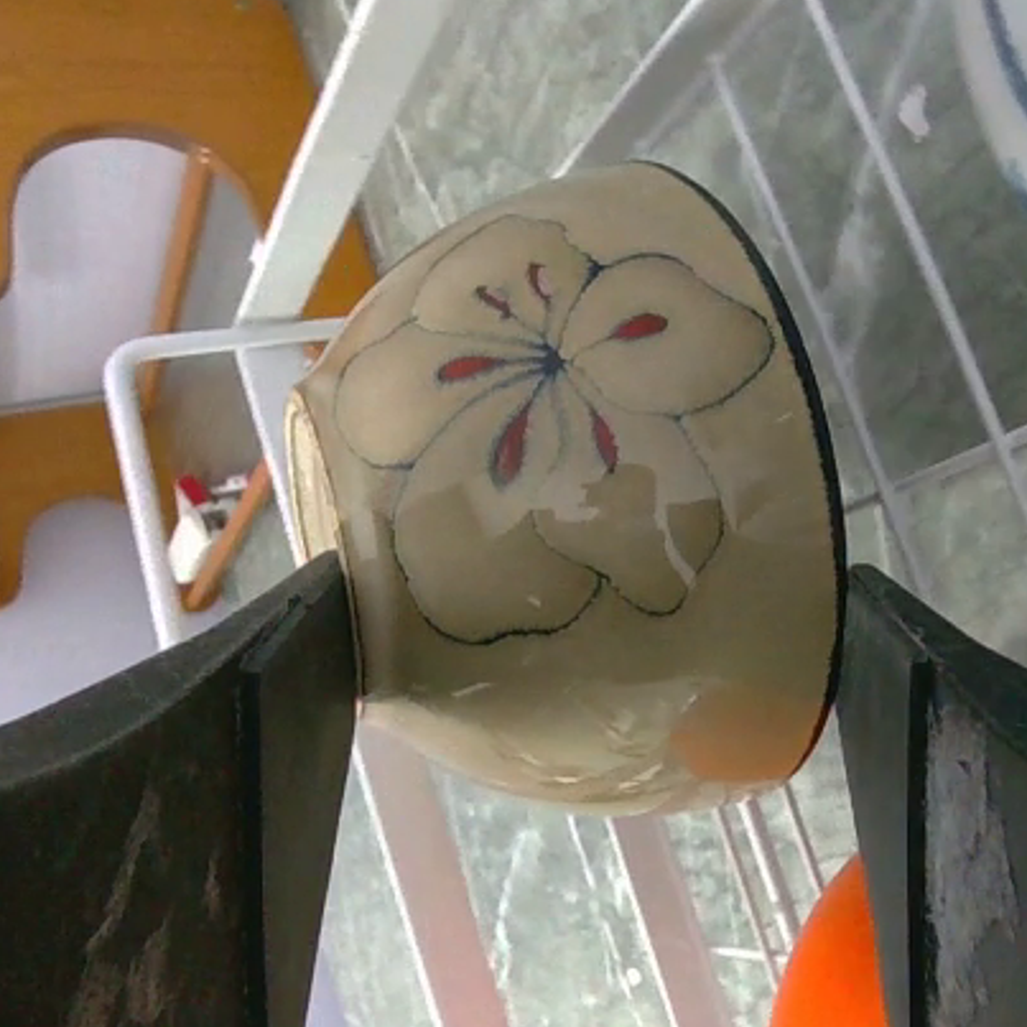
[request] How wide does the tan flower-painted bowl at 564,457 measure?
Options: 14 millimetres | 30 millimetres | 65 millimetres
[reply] 65 millimetres
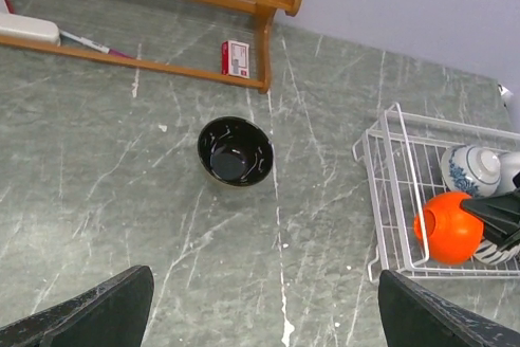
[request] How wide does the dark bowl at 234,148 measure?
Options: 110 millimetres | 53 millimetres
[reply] 110 millimetres
